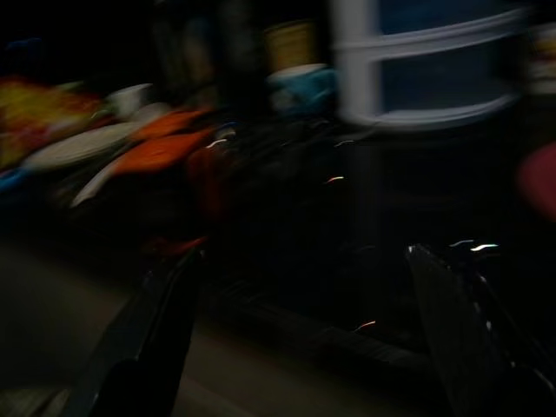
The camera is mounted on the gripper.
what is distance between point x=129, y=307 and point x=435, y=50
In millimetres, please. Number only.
508
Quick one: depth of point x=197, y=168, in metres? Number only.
0.329
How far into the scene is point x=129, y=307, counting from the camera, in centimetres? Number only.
7.0
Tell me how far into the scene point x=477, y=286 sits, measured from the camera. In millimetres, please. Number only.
78
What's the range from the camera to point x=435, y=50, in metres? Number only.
0.461
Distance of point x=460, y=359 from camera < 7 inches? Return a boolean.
true
